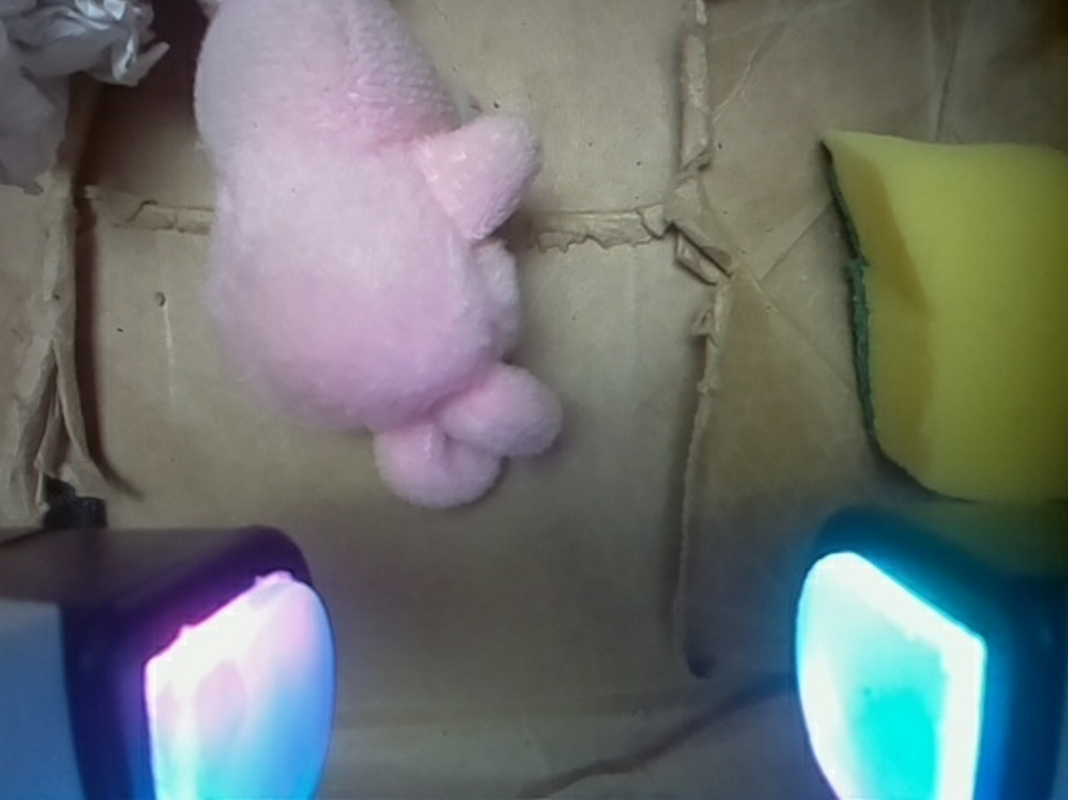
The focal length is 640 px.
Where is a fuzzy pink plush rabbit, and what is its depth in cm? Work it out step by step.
Position in the image: (349, 290)
Edge pixels: (216, 203), (531, 177)
Size in pixels = sqrt((531 - 216)^2 + (203 - 177)^2) = 316 px
Actual size ≈ 4.0 cm
Depth = focal length * actual size / size in pixels = 640 * 4.0 / 316 = 8.1 cm
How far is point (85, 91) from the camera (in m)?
0.10
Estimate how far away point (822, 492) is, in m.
0.12
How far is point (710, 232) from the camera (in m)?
0.11
